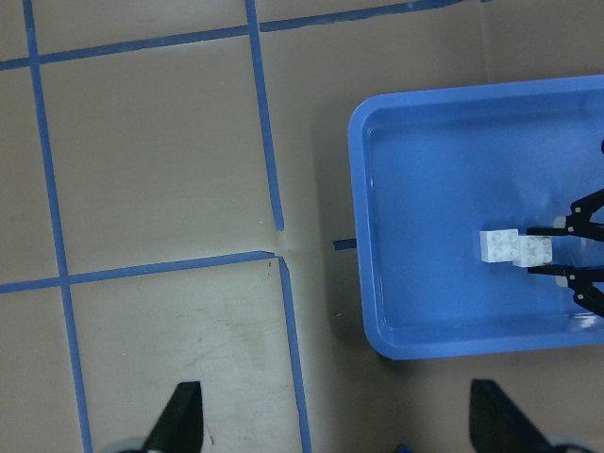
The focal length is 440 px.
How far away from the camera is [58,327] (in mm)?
476

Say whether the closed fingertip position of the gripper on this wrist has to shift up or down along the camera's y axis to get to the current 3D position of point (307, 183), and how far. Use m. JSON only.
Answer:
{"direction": "up", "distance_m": 0.104}

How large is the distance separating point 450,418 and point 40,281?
47.0cm

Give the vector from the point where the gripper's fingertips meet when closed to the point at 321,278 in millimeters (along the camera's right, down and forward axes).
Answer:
(5, -1, 308)

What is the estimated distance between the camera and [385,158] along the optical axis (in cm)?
46.2

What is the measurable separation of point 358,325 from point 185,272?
0.195 meters

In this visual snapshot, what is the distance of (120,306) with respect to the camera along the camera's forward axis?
47.4 cm

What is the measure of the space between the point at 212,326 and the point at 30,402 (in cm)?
22.1

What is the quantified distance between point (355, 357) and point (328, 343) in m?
0.032

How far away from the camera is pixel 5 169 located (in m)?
0.472

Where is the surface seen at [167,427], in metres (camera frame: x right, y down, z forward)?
(-0.037, 0.053, 0.115)

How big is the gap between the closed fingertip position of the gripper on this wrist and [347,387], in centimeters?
33.4

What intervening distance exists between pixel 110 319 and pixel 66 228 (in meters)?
0.109

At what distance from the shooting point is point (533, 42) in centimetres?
45.6

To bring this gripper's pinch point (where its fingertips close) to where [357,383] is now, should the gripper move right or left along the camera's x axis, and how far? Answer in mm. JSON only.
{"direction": "right", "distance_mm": 43}

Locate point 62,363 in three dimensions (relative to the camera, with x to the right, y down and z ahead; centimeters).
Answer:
(-26.7, 15.1, 47.7)

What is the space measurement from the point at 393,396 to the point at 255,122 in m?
0.330

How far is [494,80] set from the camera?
1.505ft

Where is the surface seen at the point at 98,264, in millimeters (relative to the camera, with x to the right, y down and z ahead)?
(-225, 42, 473)

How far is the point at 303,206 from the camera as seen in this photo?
1.531ft

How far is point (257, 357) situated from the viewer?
472 millimetres

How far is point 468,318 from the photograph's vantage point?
0.466 metres
